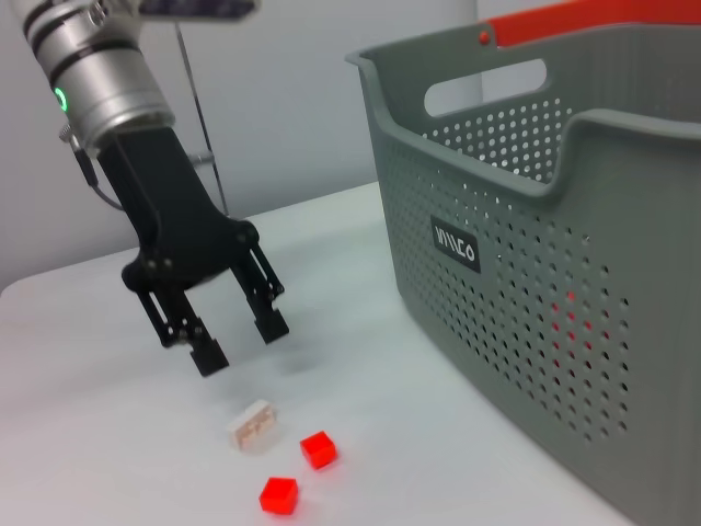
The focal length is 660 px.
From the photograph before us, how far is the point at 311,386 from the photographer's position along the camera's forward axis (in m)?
0.461

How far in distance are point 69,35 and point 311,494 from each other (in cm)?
30.0

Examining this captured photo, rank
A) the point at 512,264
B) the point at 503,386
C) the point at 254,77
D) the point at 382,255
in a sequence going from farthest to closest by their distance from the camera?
the point at 254,77, the point at 382,255, the point at 503,386, the point at 512,264

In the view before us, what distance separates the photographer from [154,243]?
1.236 feet

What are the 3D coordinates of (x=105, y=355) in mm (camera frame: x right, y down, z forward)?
(-207, 74, 549)

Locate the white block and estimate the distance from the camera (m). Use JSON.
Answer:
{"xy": [251, 425], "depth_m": 0.425}

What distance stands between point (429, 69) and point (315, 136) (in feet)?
1.108

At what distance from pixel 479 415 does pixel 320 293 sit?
220 mm

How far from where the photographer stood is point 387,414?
0.420 meters

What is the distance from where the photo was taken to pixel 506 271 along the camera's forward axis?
333 mm

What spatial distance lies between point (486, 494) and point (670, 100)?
353 mm

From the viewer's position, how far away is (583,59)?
21.70 inches

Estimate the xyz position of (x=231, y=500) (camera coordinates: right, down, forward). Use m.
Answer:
(-0.071, 0.132, 0.376)

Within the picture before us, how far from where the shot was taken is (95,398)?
1.618 feet

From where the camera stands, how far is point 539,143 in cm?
57.3

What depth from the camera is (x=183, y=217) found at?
1.274ft

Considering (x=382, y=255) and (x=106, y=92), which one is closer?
(x=106, y=92)

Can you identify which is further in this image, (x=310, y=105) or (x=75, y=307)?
(x=310, y=105)
